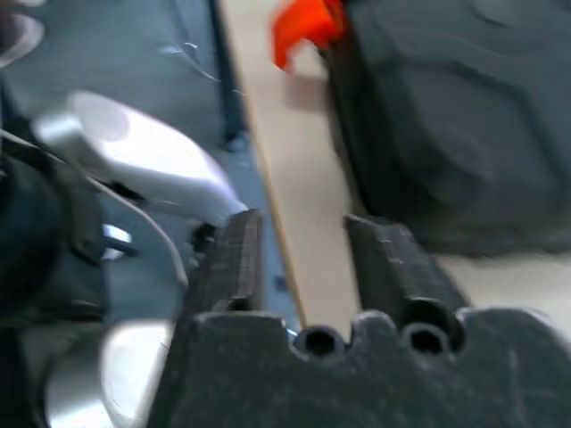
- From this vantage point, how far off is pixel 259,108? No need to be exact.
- 9 inches
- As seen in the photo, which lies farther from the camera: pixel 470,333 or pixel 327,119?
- pixel 327,119
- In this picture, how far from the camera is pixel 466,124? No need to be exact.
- 6 inches
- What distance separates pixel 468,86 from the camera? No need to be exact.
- 7 inches
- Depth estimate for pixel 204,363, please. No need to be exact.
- 2 inches
